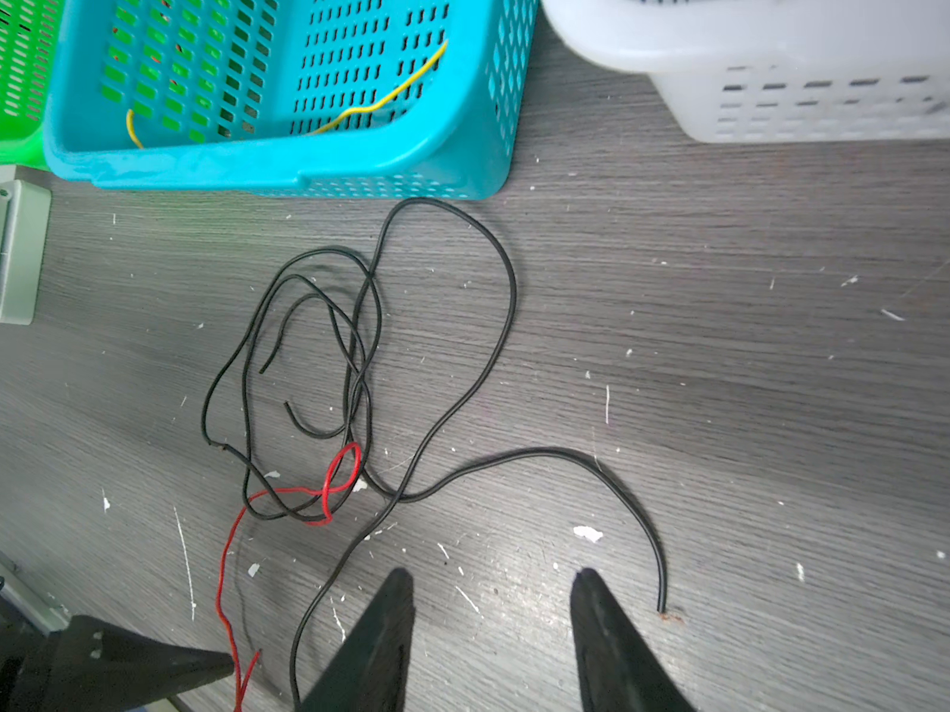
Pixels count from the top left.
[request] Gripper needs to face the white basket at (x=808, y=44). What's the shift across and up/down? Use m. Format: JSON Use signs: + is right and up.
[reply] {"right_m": 0.061, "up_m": 0.105}
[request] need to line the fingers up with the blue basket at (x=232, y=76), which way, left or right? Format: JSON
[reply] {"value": "left"}
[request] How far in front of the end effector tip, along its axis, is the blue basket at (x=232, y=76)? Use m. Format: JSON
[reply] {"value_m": 0.248}
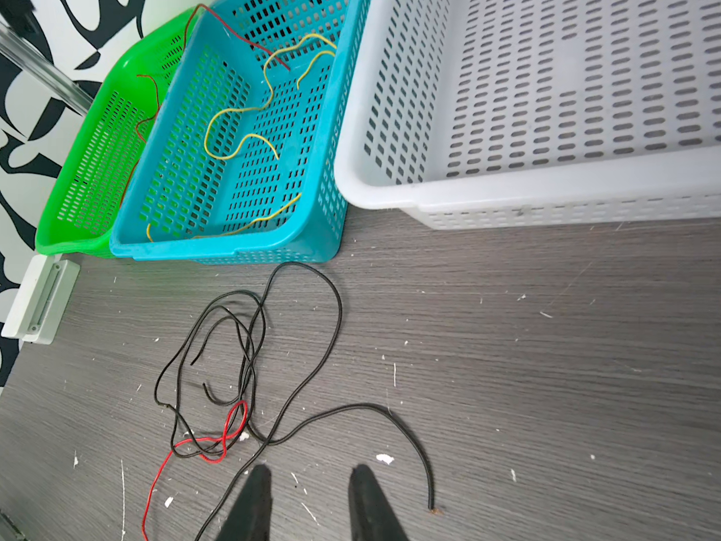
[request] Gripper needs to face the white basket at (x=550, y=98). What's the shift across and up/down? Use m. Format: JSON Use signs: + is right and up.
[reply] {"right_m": 0.184, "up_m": 0.089}
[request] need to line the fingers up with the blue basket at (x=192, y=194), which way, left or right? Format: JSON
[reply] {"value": "left"}
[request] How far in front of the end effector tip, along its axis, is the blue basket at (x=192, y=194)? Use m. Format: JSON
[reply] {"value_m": 0.364}
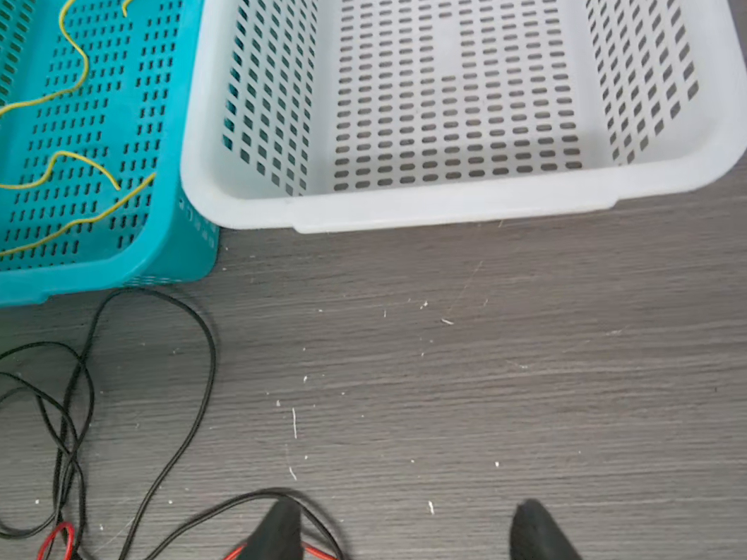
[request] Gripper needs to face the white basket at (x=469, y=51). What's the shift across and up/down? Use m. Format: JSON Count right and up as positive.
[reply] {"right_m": 0.038, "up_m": 0.055}
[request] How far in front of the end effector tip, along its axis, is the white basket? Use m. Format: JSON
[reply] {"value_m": 0.314}
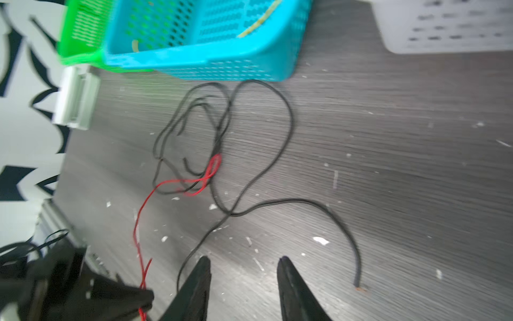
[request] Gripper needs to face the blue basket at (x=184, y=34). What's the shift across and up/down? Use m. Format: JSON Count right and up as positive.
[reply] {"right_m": -0.104, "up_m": 0.130}
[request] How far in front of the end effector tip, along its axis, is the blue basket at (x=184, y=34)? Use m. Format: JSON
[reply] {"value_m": 0.281}
